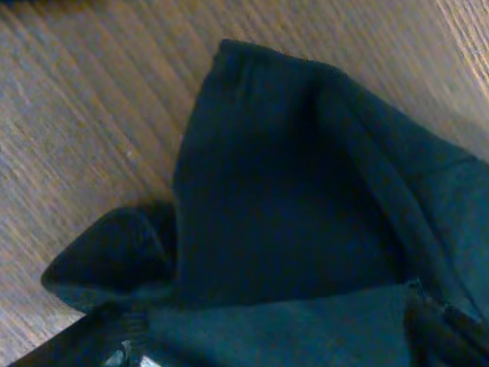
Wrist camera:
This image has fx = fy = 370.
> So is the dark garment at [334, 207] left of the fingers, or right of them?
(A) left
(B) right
(B)
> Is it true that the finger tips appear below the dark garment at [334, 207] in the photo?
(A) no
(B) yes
(B)
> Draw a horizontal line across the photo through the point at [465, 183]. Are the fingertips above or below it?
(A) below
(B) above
(A)
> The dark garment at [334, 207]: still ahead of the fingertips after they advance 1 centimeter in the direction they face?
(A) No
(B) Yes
(B)
